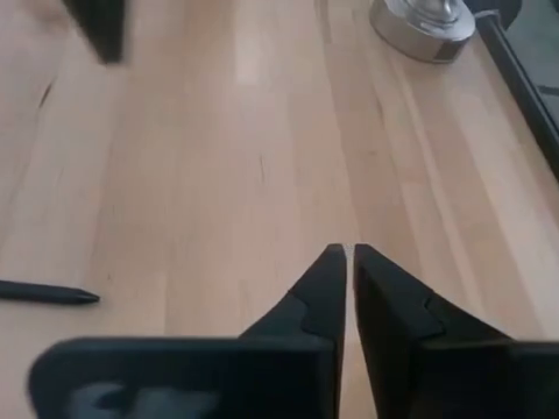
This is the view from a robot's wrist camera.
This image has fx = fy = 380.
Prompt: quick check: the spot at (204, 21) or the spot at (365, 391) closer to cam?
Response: spot at (365, 391)

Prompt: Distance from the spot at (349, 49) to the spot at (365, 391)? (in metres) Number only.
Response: 0.343

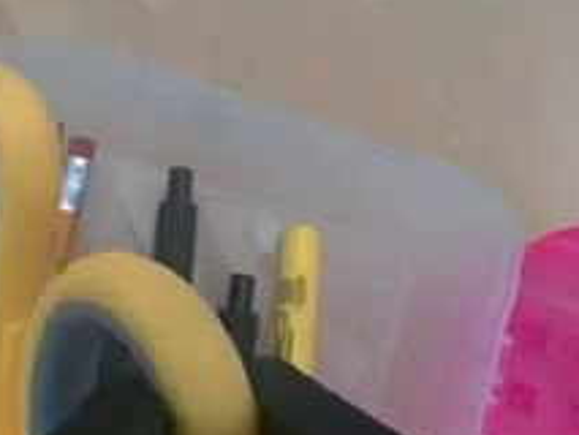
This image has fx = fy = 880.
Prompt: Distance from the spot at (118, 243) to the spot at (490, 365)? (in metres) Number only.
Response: 0.091

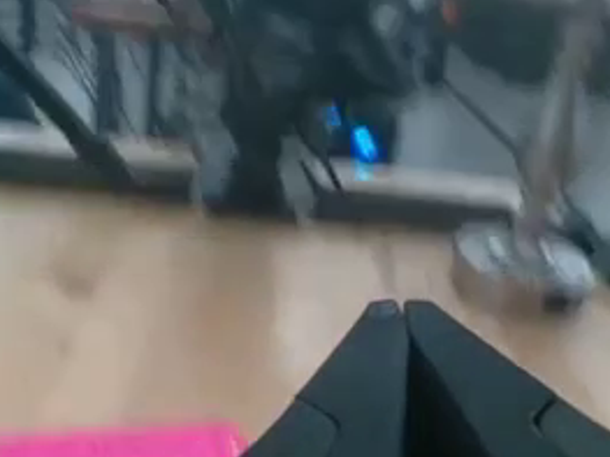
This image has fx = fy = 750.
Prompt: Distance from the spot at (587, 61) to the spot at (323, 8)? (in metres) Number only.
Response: 0.222

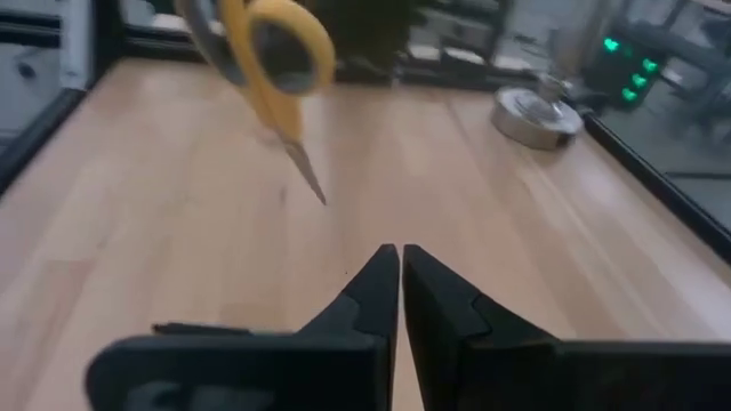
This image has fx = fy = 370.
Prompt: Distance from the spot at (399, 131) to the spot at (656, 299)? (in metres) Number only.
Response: 0.330

